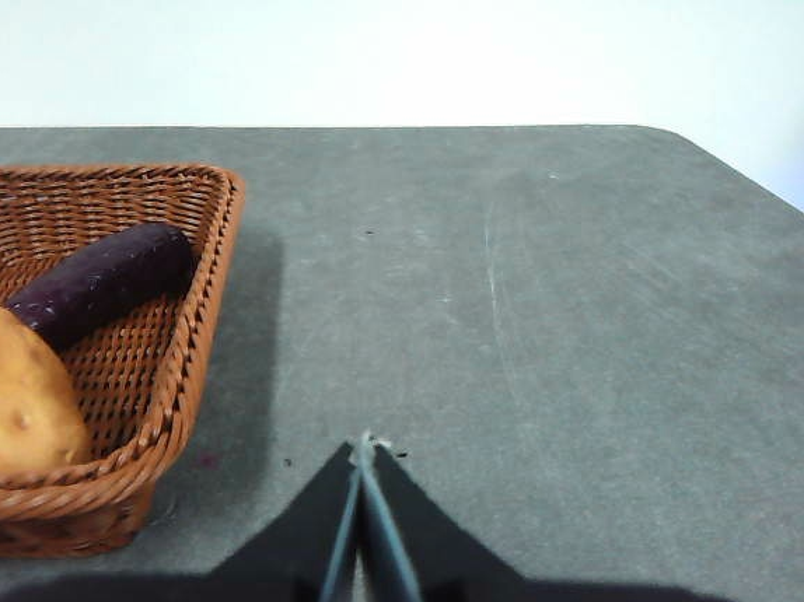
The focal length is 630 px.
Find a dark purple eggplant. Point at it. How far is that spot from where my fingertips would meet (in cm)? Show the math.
Where the fingertips would meet: pixel (367, 455), depth ≈ 13.4 cm
Dark purple eggplant: pixel (143, 262), depth ≈ 35.2 cm
Ahead = object depth - fingertip depth = 35.2 - 13.4 = 21.8 cm
Right of the fingertips ≈ -12.5 cm
Down from the fingertips ≈ -6.6 cm
Straight-line distance = sqrt(ahead^2 + right^2 + down^2) = sqrt(21.8^2 + (-12.5)^2 + (-6.6)^2) = 26.0 cm
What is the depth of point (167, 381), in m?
0.233
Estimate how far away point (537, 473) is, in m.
0.288
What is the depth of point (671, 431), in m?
0.312
